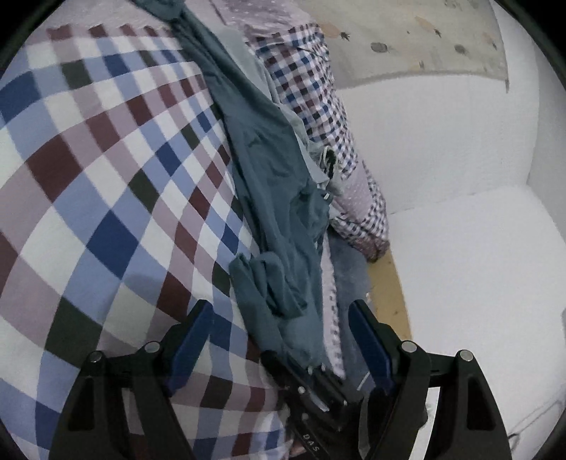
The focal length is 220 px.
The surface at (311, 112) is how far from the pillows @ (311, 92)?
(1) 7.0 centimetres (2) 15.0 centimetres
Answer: 1
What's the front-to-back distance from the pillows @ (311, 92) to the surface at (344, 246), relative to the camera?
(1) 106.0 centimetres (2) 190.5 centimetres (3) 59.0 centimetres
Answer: 3
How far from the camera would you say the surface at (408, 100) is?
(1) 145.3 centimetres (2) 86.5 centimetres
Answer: 2
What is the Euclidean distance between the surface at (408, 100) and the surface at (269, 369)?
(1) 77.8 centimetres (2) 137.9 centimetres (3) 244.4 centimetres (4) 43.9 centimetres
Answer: 2
